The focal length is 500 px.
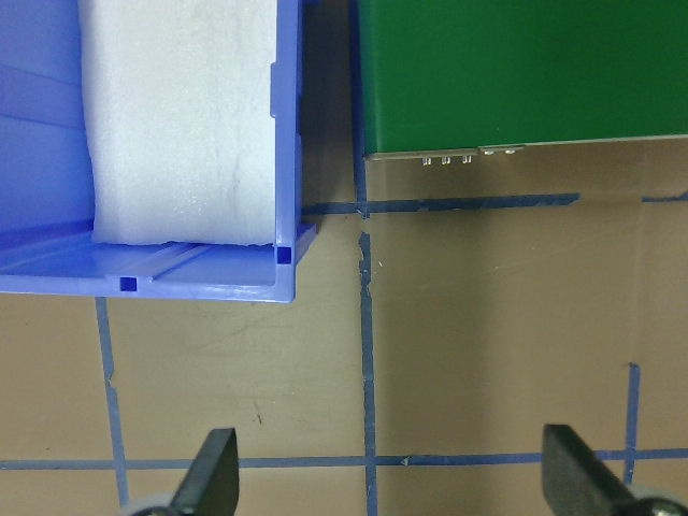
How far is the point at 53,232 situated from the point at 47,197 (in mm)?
27

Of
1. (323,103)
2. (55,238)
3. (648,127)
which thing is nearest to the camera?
(648,127)

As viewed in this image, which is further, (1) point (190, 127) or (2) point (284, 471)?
(2) point (284, 471)

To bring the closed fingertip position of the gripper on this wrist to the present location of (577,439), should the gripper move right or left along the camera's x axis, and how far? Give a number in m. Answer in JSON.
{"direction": "right", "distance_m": 0.049}

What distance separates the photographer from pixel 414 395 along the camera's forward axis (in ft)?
1.50

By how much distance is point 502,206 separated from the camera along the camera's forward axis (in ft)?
1.40

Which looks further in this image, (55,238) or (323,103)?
(323,103)

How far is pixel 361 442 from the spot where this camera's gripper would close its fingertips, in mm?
327

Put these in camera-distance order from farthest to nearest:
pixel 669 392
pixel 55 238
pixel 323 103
pixel 669 392 > pixel 323 103 > pixel 55 238

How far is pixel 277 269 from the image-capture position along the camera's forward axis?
11.68 inches

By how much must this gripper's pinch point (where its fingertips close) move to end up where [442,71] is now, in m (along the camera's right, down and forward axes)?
(0.053, -0.186, 0.179)

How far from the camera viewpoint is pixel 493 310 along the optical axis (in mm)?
441

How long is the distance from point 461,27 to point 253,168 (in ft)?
0.60

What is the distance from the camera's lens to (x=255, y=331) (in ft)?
1.48

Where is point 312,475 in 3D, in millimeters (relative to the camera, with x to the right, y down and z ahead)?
(-33, 206, 475)

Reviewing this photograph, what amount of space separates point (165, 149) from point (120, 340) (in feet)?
0.60

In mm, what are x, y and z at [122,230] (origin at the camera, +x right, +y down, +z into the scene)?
(-183, -24, 405)

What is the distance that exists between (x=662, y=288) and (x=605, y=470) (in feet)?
1.26

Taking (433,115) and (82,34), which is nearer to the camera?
(433,115)

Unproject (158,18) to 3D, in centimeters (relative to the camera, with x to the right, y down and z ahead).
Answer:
(-14.4, -18.4, 38.0)

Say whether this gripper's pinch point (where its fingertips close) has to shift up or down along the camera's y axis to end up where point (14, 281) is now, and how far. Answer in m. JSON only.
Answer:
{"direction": "up", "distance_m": 0.045}

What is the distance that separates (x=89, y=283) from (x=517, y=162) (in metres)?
0.34

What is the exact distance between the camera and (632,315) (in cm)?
43.8

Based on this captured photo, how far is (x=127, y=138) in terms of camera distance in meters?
0.39

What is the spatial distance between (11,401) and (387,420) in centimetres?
35.7

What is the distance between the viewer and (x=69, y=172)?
0.38m

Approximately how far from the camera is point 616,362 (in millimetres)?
446
